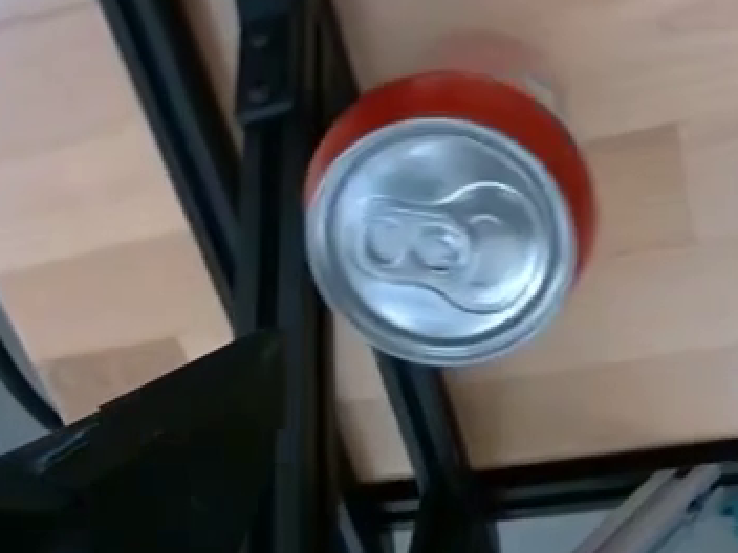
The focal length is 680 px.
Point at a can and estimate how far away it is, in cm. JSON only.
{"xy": [447, 183], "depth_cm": 13.2}
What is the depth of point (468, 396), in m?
0.30
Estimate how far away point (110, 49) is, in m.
0.27
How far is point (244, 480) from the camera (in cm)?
9.1
